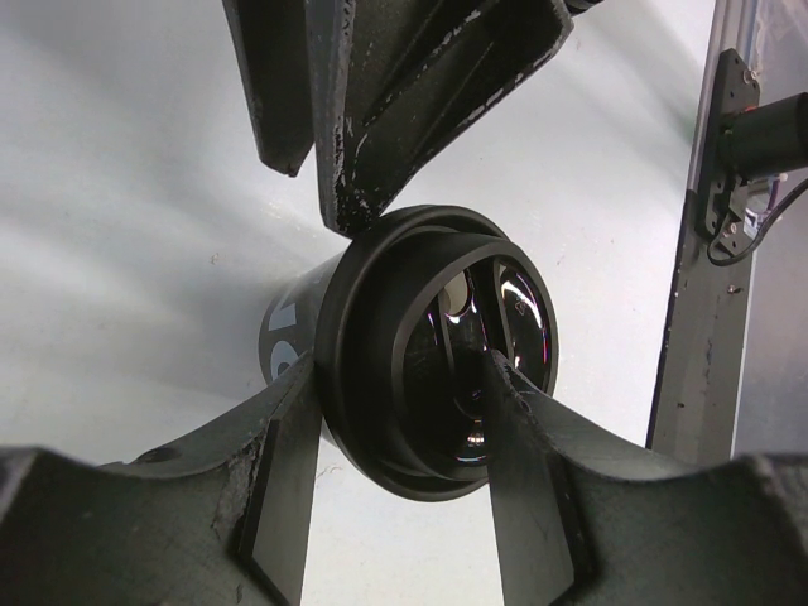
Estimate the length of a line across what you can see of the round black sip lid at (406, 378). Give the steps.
Physical size ≈ 7.6 cm
Endpoints: (348, 457), (508, 240)
Size in pixels = sqrt((508 - 348)^2 + (457 - 240)^2) = 270 px
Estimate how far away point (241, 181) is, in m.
0.22
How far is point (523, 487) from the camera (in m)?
0.09
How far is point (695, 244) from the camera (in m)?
0.42
